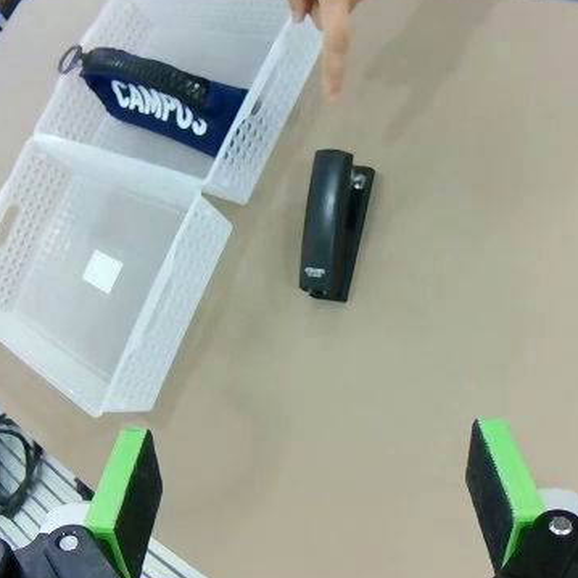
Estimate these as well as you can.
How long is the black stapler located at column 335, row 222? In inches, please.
4.5 inches
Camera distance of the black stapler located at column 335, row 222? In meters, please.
0.448 meters
